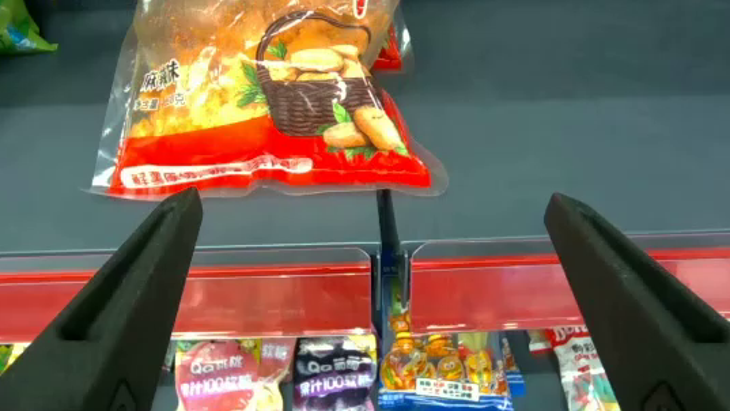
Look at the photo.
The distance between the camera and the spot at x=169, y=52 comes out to 23.3 cm.
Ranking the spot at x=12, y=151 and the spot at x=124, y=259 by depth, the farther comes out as the spot at x=12, y=151.
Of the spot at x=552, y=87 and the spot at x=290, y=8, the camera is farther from the spot at x=552, y=87.
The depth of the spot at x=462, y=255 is 21.4 cm.
